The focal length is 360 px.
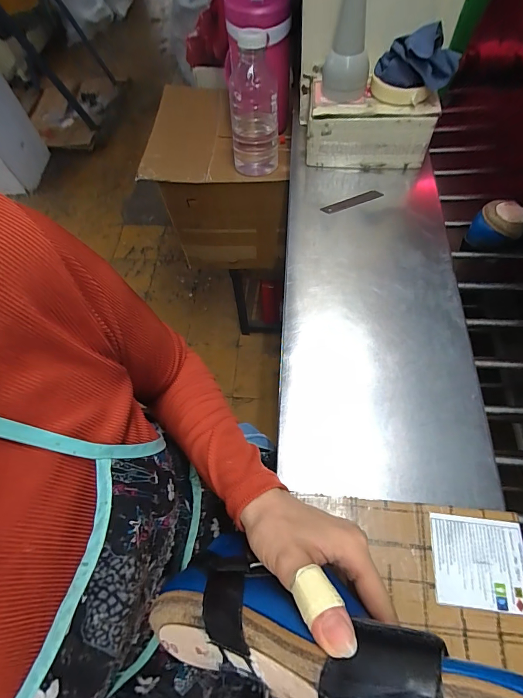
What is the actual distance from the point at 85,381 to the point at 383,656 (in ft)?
0.67

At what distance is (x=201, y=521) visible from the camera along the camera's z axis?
1.200 ft

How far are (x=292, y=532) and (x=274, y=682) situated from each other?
7.6 centimetres

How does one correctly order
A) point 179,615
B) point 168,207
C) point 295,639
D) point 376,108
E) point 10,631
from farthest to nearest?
point 168,207 → point 376,108 → point 179,615 → point 295,639 → point 10,631

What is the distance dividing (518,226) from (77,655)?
66.8 cm

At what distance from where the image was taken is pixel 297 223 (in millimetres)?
567

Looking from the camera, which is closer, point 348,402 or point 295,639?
point 295,639

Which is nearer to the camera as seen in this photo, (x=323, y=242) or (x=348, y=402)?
(x=348, y=402)

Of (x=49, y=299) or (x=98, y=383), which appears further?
(x=98, y=383)

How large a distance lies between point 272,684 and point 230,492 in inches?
4.33

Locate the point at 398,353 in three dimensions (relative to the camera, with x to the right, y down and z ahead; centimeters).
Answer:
(17.2, 0.6, 45.0)

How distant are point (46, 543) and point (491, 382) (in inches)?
32.29

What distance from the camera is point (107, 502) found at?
0.660 ft

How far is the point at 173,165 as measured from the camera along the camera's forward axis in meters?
0.75

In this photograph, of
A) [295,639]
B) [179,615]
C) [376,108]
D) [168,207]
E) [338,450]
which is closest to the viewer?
[295,639]

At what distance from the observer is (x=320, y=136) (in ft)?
1.88

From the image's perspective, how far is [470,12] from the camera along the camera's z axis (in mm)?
538

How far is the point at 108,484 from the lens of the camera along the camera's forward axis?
0.671 feet

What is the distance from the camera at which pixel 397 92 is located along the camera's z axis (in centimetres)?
52.3

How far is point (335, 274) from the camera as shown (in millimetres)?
512

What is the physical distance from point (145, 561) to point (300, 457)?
217 mm

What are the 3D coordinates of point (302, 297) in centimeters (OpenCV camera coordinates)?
(5.8, -7.2, 49.9)

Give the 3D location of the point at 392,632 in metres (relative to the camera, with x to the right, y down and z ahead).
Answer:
(0.064, 0.139, 0.175)
